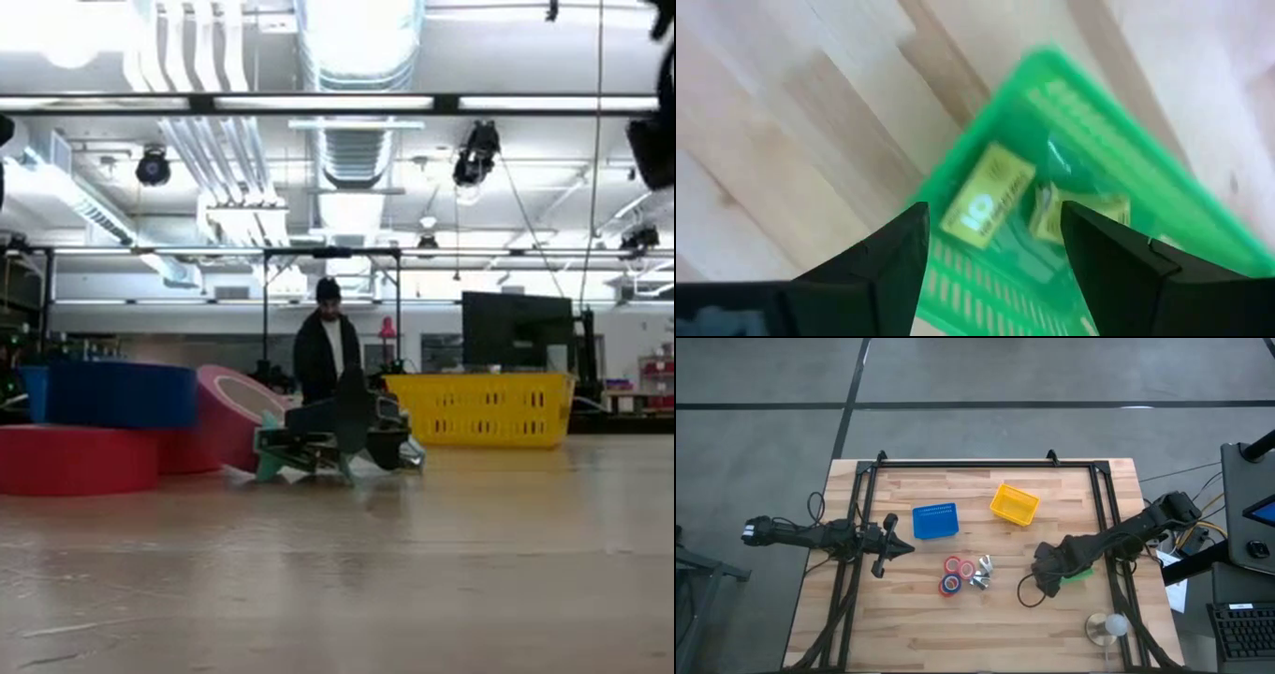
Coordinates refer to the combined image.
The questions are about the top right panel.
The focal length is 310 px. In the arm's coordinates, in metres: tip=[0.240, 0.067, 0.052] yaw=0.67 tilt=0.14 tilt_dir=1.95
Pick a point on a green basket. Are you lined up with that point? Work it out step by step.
Green basket: at (1069, 186)
Where the gripper would land: (991, 184)
Error right in the picture ≈ 0.046 m
Error up in the picture ≈ -0.007 m
Picture right, in the arm's axes = (cos(yaw), sin(yaw)) = (cos(0.67), sin(0.67)) = (0.784, 0.621)
Picture up, in the arm's axes = (-sin(yaw), cos(yaw)) = (-0.621, 0.784)
Move = error right × picture right + error up × picture up = 0.046 × (0.784, 0.621) + (-0.007) × (-0.621, 0.784) = (0.040, 0.023) m
New position = tip + move = (0.240, 0.067) + (0.040, 0.023) = (0.280, 0.090) m
Distance to move = √(0.040² + 0.023²) = 0.046 m
Lined up (within 0.02 m)? 0.046 ≥ 0.02, so no
